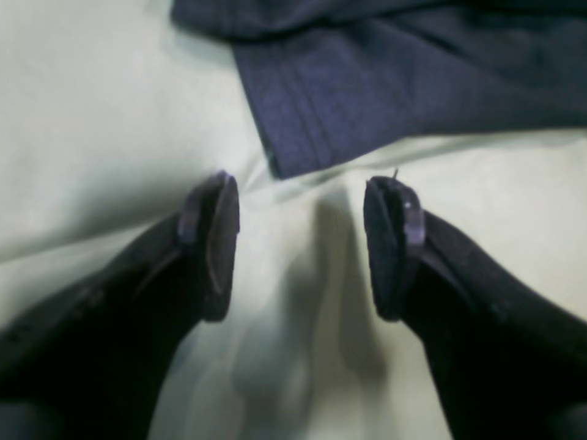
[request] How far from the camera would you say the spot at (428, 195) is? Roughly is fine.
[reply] 15 centimetres
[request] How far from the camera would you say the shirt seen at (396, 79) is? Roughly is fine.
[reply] 14 centimetres
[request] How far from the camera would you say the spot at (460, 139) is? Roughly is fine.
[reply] 15 centimetres
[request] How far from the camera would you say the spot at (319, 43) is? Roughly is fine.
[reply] 14 centimetres
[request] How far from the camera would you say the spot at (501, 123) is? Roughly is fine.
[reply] 15 centimetres
